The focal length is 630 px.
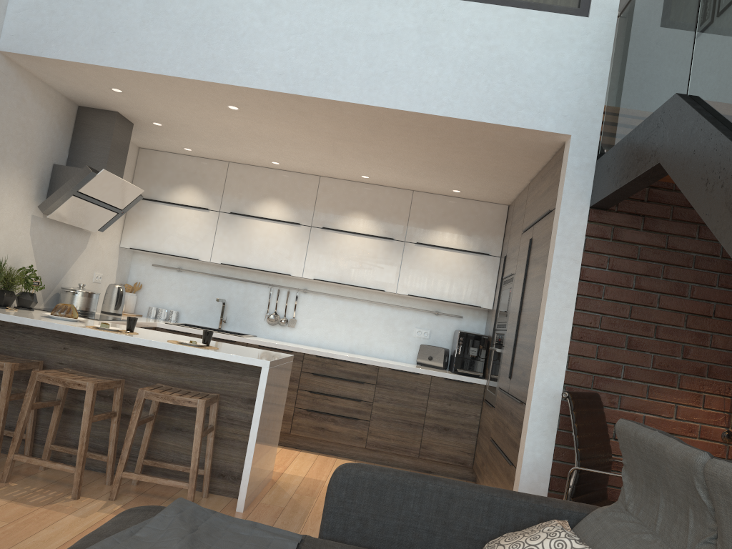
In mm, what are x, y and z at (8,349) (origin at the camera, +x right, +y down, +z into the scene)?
(-2201, 465, 3907)

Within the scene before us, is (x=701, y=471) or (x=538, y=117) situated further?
(x=538, y=117)

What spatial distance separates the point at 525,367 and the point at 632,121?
152cm

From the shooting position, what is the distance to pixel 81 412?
3.85 metres

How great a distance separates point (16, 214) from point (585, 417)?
3.79 meters

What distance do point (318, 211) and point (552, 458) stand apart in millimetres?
3142

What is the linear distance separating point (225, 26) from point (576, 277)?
2512 mm

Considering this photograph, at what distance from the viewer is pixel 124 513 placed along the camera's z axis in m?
2.11

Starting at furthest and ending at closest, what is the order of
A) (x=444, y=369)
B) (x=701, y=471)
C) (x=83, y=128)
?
(x=444, y=369), (x=83, y=128), (x=701, y=471)

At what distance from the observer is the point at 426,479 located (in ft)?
7.33

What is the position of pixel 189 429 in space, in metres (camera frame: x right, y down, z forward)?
(-1.06, 0.93, 3.80)

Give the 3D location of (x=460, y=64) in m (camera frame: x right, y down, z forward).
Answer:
(0.55, -1.21, 3.67)

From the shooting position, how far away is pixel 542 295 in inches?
144

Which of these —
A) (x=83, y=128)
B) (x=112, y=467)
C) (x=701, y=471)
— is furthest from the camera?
(x=83, y=128)

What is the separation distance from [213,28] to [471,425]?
3580mm

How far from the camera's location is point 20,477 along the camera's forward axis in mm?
3487

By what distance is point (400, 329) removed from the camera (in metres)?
5.95

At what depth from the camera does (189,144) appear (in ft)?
17.8

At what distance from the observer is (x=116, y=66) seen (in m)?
3.79

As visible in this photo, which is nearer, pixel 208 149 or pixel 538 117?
pixel 538 117

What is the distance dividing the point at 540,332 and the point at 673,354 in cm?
72

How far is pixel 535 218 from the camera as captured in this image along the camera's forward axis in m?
4.27
